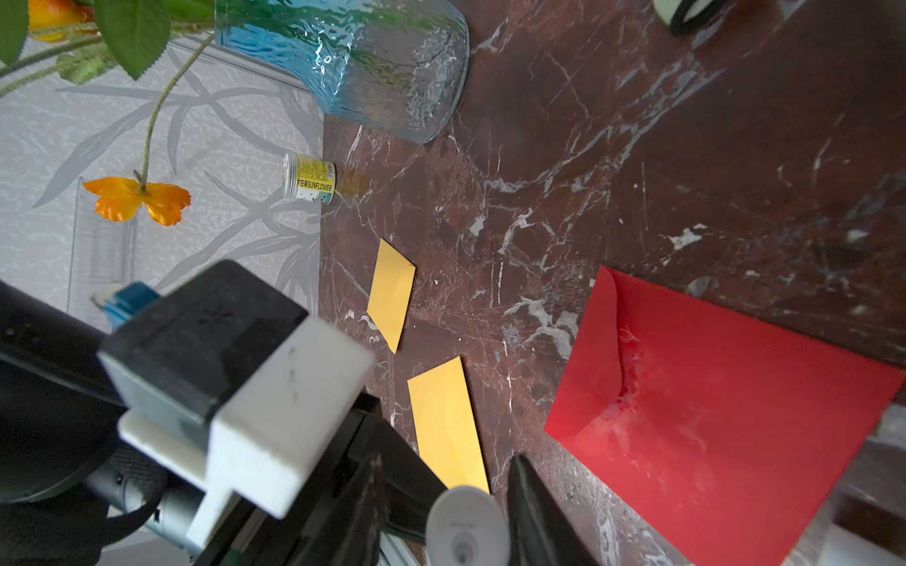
The gap from the gripper tips to the yellow envelope at (441,407) is around 9.1 inches.
The along-axis distance from the fingertips to the red paper envelope at (718,415) works out to 1.7 inches.
Seen from the wrist camera, the red paper envelope at (718,415) is offset from the fingertips by 4.9 inches to the right.
